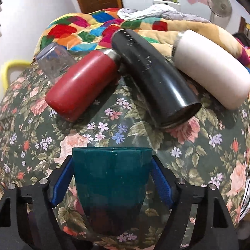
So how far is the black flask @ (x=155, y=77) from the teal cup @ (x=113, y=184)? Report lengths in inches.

4.4

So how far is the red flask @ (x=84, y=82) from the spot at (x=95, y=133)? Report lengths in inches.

2.8

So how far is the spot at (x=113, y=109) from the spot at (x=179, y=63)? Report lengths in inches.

5.2

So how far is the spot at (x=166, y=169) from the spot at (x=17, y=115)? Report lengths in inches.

12.7

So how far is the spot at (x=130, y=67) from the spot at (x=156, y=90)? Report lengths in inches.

2.3

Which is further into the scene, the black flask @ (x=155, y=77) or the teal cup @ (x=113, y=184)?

black flask

